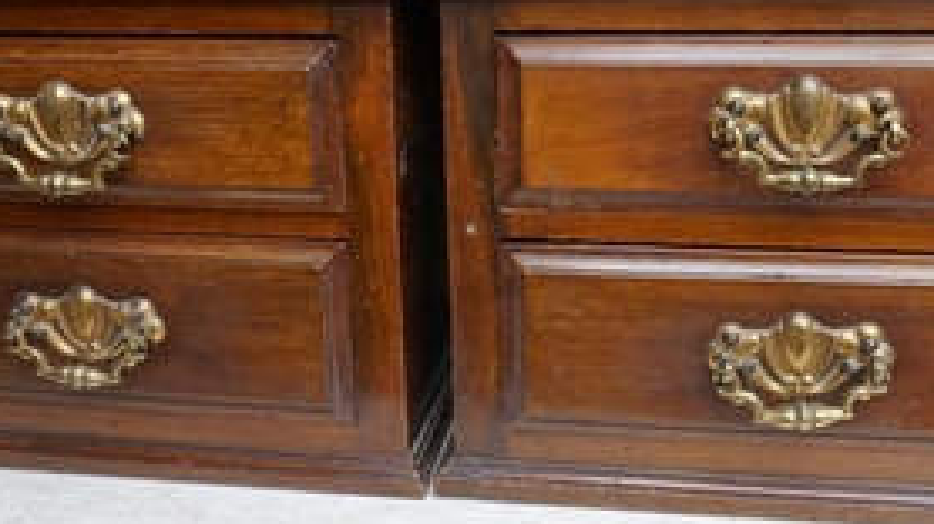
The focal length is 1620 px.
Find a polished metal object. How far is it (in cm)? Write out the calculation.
Location: (808, 132)
Edge pixels: (710, 129), (908, 136)
Size in pixels = √((908 − 710)² + (136 − 129)²) = 198 px
True size ≈ 8.5 cm
Distance = focal length × true size ÷ size in pixels = 1620 × 8.5 ÷ 198 = 69.5 cm
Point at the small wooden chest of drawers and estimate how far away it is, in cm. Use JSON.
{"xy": [828, 186], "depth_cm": 69.8}
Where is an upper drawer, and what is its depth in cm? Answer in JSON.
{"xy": [821, 129], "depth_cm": 69.4}
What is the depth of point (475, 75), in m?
0.723
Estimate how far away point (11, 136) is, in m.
0.743
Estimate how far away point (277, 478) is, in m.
0.783
